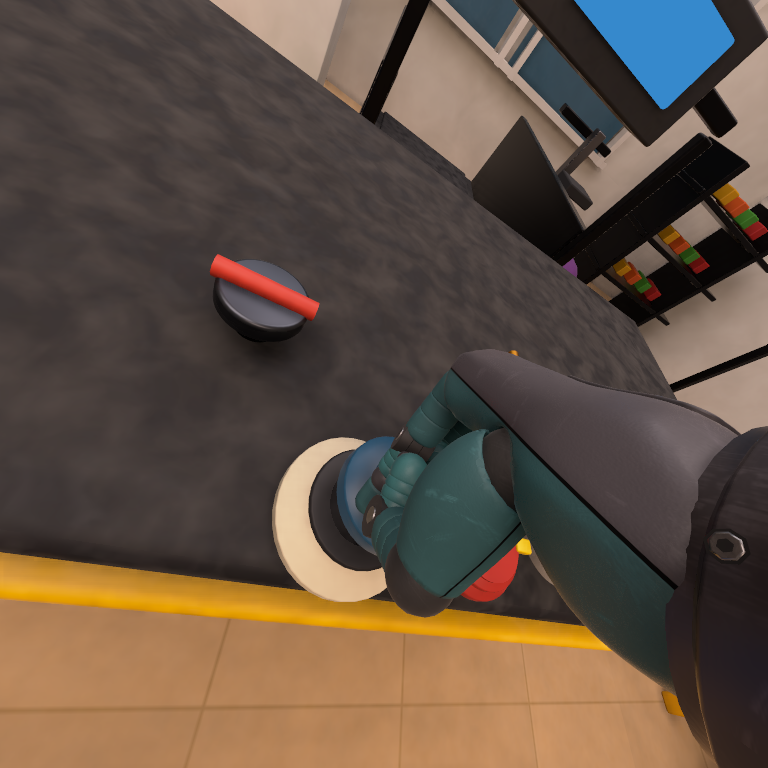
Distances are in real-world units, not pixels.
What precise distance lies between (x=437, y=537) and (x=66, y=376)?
0.23 meters

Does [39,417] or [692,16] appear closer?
[39,417]

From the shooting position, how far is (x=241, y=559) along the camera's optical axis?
0.19 meters

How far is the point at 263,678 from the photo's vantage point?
747 millimetres

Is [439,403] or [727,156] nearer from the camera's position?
[439,403]

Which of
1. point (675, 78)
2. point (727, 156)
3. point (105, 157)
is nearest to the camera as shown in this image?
point (105, 157)

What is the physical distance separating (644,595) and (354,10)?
3.76m

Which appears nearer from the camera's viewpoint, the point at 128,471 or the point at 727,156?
the point at 128,471

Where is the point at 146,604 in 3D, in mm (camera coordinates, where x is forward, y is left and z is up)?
(193, 144, -134)

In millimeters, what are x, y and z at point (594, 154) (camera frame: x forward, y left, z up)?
(2946, -1943, 2119)

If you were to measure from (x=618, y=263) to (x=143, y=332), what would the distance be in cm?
379.8

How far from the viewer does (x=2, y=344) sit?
0.18 metres

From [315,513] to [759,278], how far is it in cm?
468.0

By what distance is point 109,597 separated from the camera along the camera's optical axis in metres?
0.19

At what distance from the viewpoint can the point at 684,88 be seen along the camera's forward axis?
2.833ft

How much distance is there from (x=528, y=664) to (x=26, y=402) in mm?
1516

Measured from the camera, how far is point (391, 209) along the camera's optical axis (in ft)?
1.65

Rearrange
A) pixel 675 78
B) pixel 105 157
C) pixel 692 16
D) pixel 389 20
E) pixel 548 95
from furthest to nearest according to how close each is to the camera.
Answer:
pixel 548 95 > pixel 389 20 > pixel 675 78 > pixel 692 16 > pixel 105 157

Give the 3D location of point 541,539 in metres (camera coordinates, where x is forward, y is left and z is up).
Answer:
(0.063, -0.031, -0.031)

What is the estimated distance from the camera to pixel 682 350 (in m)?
3.34

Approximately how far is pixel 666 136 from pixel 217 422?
439.7cm

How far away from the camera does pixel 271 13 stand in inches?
74.83

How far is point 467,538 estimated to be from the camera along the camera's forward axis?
78 mm
